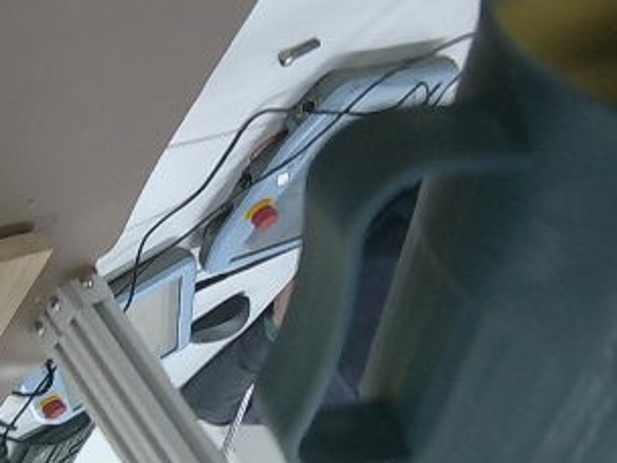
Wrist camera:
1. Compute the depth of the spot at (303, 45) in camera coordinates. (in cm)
Its depth is about 81.9 cm.
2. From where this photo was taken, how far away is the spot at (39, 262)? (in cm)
Depth: 53.3 cm.
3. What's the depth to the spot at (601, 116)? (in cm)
The spot at (601, 116) sits about 13.6 cm away.
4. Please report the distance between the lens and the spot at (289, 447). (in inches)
Close to 6.8 in.
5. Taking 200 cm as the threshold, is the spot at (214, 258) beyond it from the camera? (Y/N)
N
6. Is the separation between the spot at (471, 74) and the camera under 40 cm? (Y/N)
Y
